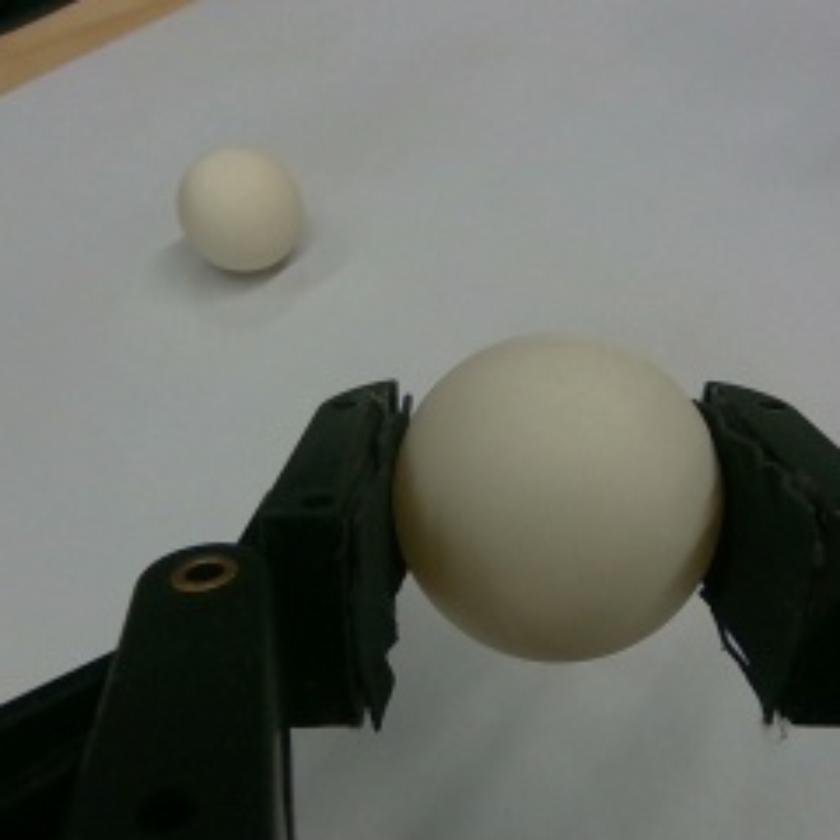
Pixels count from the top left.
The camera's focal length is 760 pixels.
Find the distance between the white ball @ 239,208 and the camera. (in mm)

233mm or so.

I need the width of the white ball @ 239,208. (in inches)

My estimate is 1.4in.

